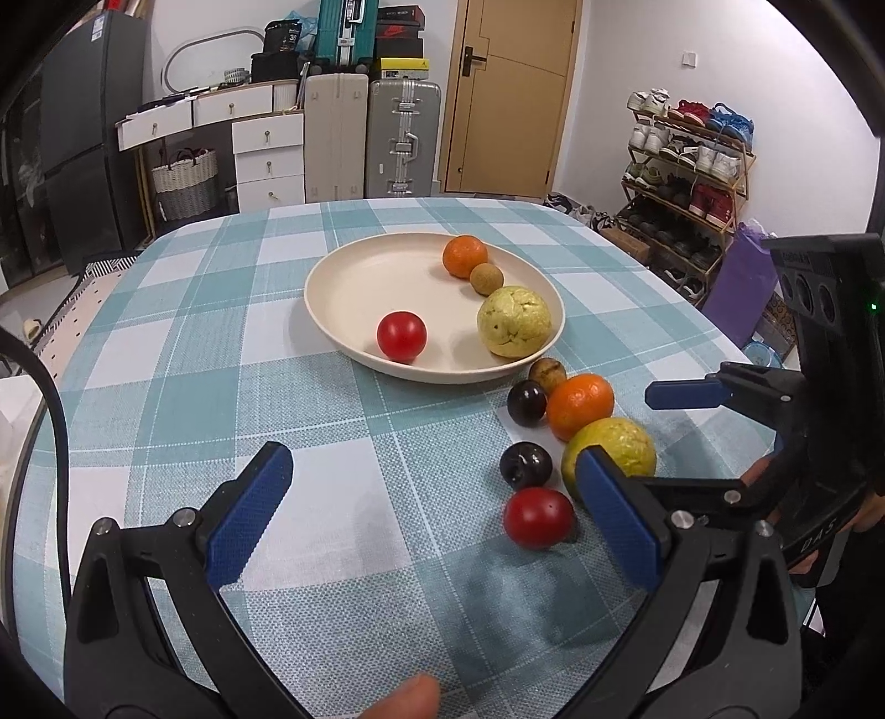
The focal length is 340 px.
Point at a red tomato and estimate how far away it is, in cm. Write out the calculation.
Location: (401, 335)
Edge pixels: (382, 319), (421, 352)
Apparent size = √((421 − 382)² + (352 − 319)²) = 51 px
Real size ≈ 3.6 cm
Depth = focal length × real size ÷ apparent size = 340 × 3.6 ÷ 51 = 24.0 cm
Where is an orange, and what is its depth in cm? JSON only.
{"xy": [582, 400], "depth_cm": 19.2}
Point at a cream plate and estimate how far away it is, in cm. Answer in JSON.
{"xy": [370, 278], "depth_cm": 33.8}
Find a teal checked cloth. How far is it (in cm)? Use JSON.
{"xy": [385, 570], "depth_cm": 14.2}
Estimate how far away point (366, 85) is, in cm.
132.3
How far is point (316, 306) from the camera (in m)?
0.264
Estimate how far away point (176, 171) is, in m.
1.240
